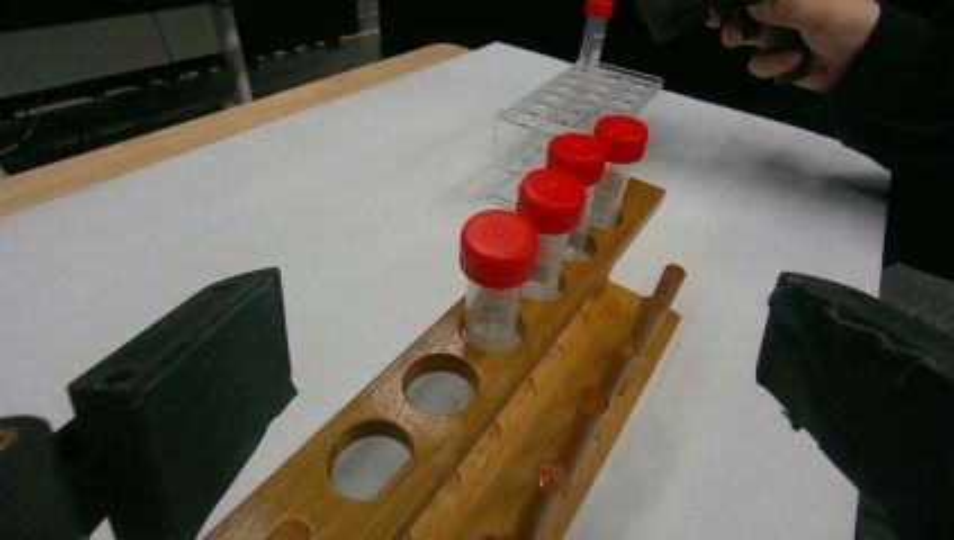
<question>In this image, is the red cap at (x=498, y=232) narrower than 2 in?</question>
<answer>yes</answer>
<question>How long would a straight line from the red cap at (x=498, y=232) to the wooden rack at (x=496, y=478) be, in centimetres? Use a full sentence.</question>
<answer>The straight-line distance between the red cap at (x=498, y=232) and the wooden rack at (x=496, y=478) is 11.7 cm.</answer>
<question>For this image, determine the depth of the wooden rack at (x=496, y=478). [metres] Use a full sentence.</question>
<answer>The camera sees the wooden rack at (x=496, y=478) at a depth of 0.198 m.</answer>
